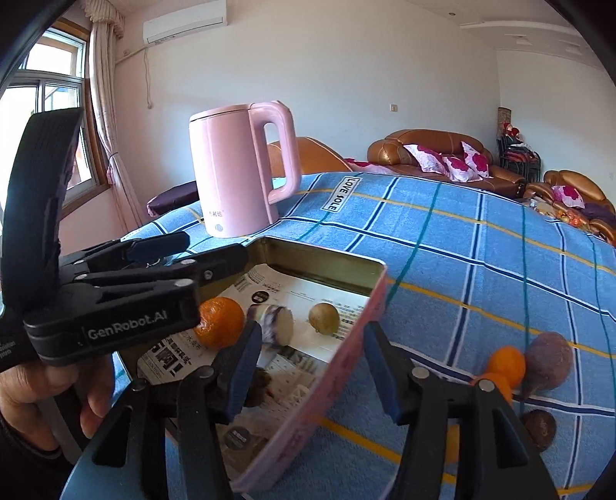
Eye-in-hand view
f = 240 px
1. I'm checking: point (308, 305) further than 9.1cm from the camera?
Yes.
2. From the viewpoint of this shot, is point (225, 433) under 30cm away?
Yes.
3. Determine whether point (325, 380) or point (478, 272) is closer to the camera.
point (325, 380)
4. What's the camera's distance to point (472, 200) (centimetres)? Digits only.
29.9
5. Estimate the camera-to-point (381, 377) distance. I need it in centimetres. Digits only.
8.4
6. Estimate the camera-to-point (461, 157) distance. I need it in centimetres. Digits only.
221.1
